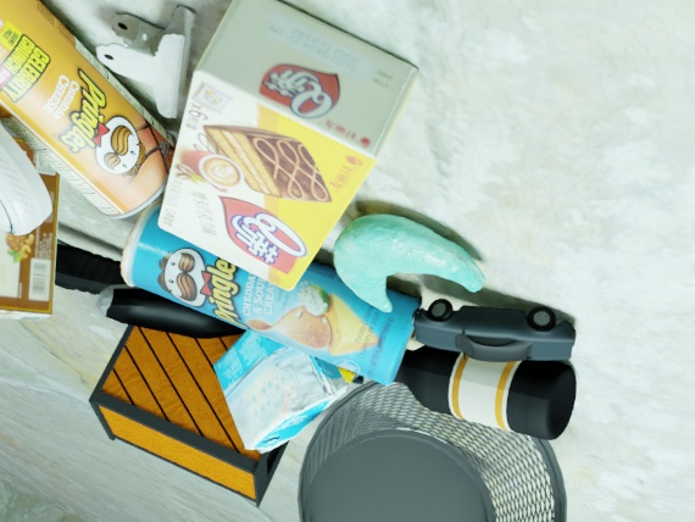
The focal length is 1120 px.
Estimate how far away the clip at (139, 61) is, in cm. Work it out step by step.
Edge pixels: (177, 5), (177, 118)
True size across the line of sight ≈ 7.0 cm
Apparent size = 118 - 5 = 113 px
Depth = focal length · true size / apparent size = 1120 · 7.0 / 113 = 69.4 cm
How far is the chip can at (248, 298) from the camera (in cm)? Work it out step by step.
Edge pixels: (128, 238), (410, 340)
True size across the line of sight ≈ 23.5 cm
Apparent size = √((410 - 128)² + (340 - 238)²) = 300 px
Depth = focal length · true size / apparent size = 1120 · 23.5 / 300 = 87.7 cm
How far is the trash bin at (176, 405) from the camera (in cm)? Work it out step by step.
Edge pixels: (106, 364), (286, 447)
True size across the line of sight ≈ 19.6 cm
Apparent size = √((286 - 106)² + (447 - 364)²) = 198 px
Depth = focal length · true size / apparent size = 1120 · 19.6 / 198 = 110.9 cm
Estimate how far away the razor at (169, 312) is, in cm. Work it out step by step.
Edge pixels: (98, 301), (242, 329)
True size across the line of sight ≈ 12.5 cm
Apparent size = √((242 - 98)² + (329 - 301)²) = 147 px
Depth = focal length · true size / apparent size = 1120 · 12.5 / 147 = 95.2 cm
